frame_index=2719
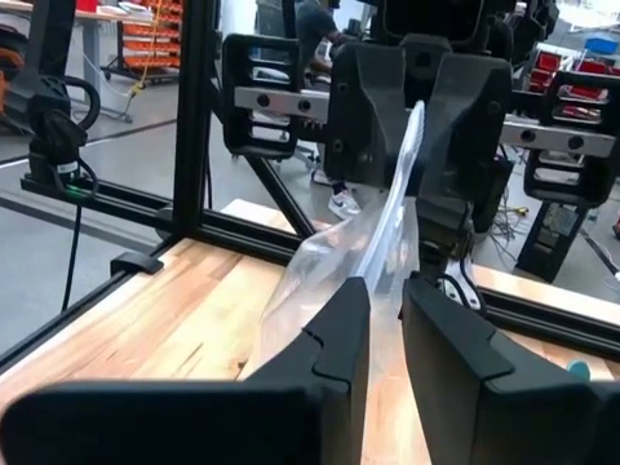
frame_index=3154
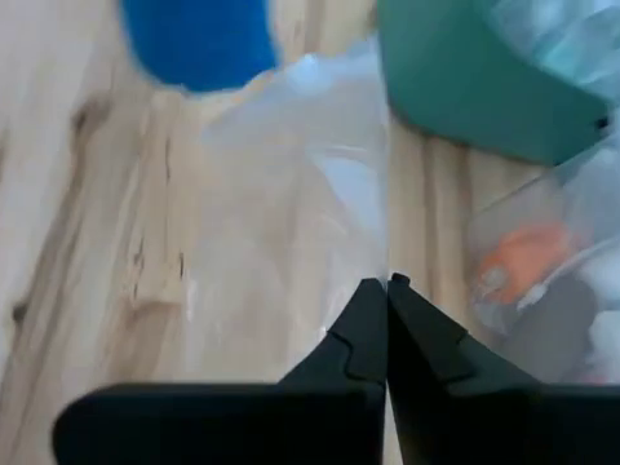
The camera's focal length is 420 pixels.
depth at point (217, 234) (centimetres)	24.9
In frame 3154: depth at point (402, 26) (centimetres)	32.8
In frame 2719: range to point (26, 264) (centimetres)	166.4
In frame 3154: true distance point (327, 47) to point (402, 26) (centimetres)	6.3
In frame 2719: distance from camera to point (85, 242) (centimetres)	184.9
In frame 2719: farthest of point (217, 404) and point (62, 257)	point (62, 257)
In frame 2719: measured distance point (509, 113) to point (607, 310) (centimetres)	64.0
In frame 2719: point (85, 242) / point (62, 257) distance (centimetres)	12.7
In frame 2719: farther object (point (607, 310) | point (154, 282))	point (607, 310)
